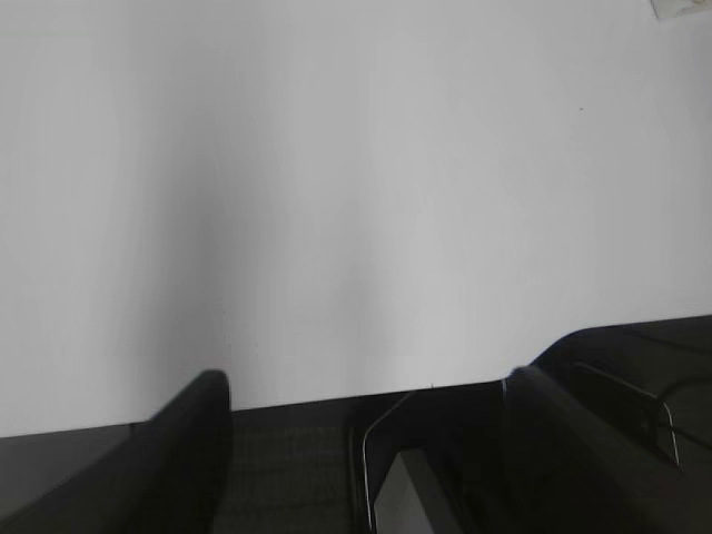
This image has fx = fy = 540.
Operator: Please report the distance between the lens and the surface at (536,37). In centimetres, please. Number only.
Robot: 31.5
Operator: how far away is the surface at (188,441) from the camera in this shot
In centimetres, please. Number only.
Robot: 8.8
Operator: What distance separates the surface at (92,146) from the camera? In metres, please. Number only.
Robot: 0.323
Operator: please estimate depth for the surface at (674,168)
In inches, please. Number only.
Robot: 11.9
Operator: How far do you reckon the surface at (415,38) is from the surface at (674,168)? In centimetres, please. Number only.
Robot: 16.2
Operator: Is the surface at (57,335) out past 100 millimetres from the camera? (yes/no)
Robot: yes
